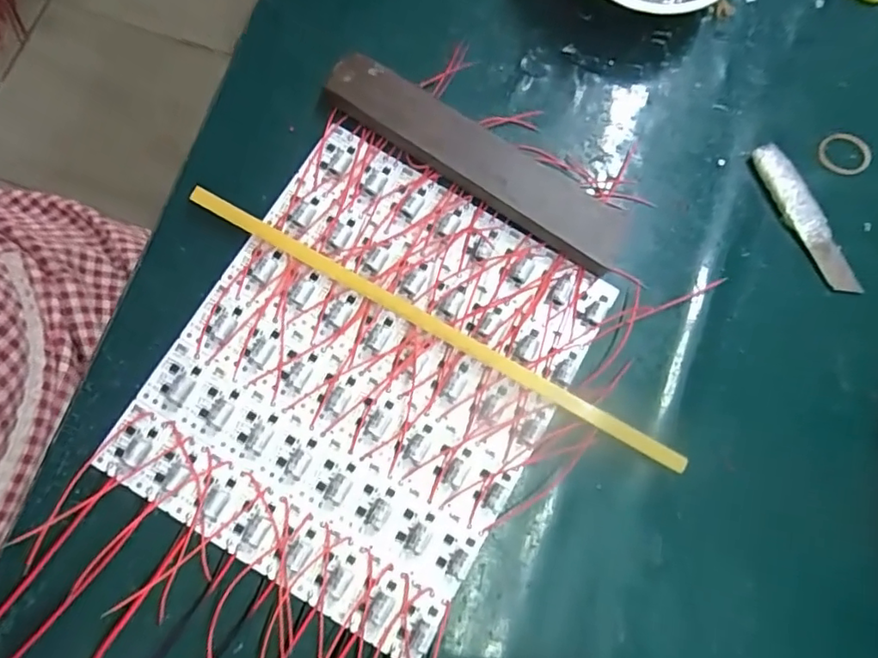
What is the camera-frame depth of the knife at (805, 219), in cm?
35.8
